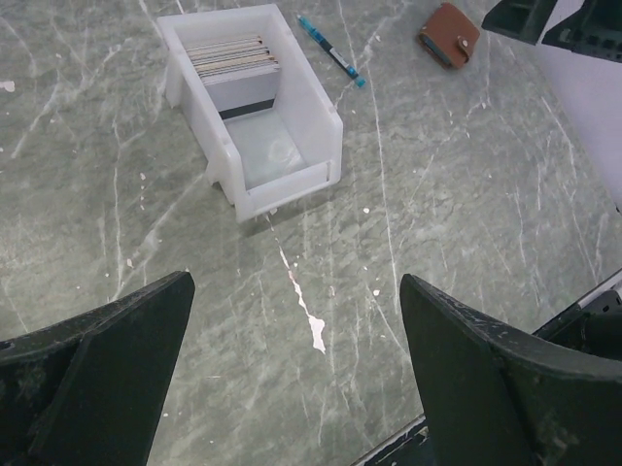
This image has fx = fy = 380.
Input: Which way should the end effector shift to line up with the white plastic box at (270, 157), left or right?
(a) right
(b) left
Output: (b)
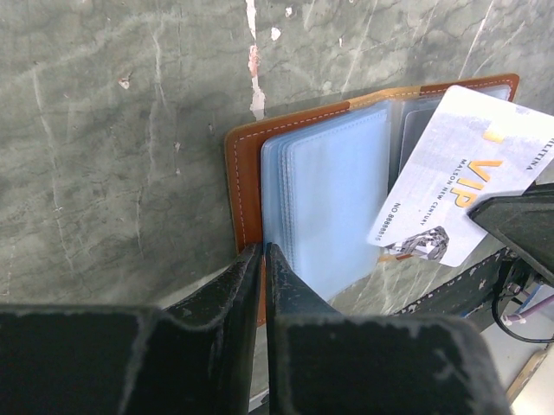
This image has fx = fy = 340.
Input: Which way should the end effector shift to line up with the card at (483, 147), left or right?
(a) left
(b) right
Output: (b)
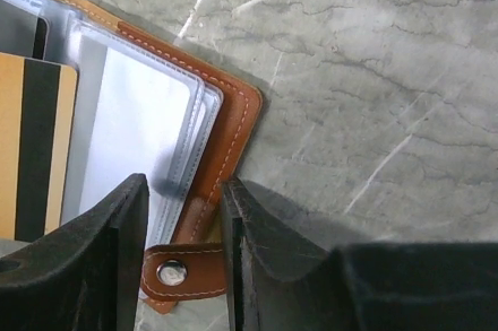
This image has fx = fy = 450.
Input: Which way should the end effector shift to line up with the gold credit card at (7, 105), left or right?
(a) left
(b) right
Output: (a)
